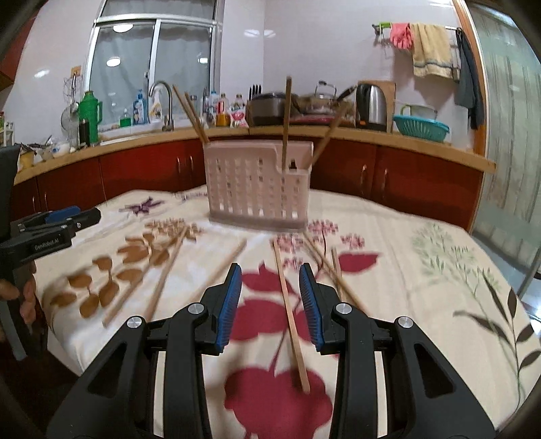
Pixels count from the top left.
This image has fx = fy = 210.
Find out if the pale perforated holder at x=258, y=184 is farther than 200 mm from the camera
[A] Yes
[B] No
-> [A] Yes
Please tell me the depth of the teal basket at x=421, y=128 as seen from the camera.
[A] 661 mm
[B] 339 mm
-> [A] 661 mm
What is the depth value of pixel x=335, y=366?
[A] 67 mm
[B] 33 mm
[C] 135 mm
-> [C] 135 mm
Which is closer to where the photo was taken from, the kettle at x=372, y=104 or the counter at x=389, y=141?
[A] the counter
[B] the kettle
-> [A] the counter
